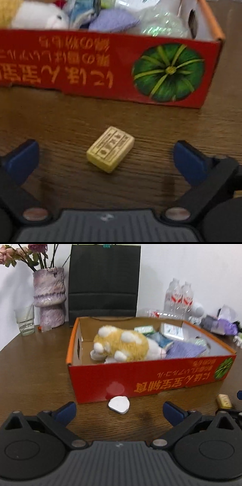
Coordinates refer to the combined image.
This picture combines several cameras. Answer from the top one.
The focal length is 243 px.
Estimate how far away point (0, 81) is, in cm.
24.0
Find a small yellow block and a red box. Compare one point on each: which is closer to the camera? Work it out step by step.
Small yellow block: pixel (111, 149), depth ≈ 17.1 cm
Red box: pixel (75, 66), depth ≈ 20.9 cm
Compare the depths: 17.1 < 20.9
Closer to the camera: small yellow block
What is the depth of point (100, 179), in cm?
16.4
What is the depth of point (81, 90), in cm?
22.8
